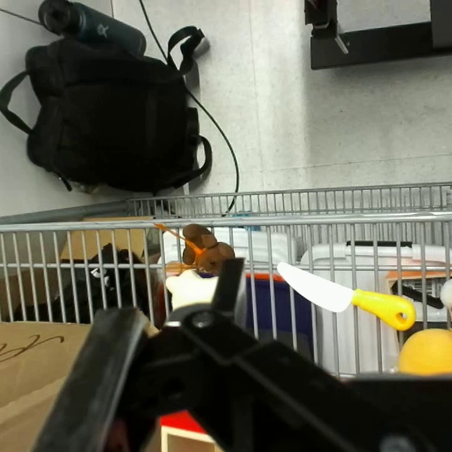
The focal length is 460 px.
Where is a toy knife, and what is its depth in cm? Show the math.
Pixel: (325, 292)
Endpoints: (285, 280), (415, 318)
Size in the image = √((415 − 285)² + (318 − 280)²) = 135 px
True size ≈ 12.2 cm
Distance from the camera = focal length × true size / size in the image = 460 × 12.2 / 135 = 41.6 cm
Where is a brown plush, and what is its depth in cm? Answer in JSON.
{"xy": [216, 250], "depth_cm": 42.9}
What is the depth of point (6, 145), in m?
0.913
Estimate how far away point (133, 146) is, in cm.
101.6
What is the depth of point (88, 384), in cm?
9.2
